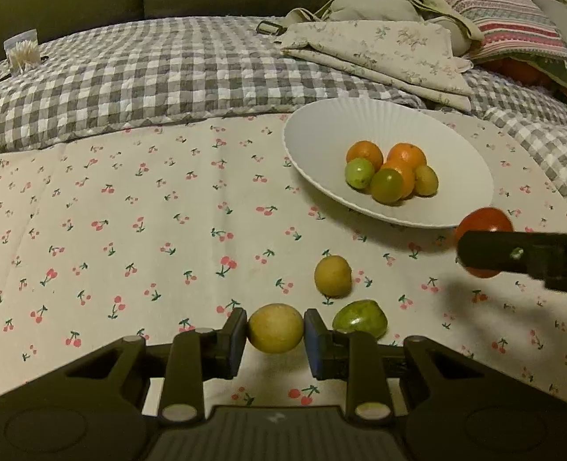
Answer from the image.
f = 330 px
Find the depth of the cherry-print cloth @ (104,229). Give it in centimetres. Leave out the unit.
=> 25.6
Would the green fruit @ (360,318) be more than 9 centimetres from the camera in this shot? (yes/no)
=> yes
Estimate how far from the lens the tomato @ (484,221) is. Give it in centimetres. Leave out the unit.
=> 15.1
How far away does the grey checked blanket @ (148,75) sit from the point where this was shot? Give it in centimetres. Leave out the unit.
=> 36.3
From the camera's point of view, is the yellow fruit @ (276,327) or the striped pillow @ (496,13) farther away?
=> striped pillow
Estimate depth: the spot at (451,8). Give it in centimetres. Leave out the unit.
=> 50.4
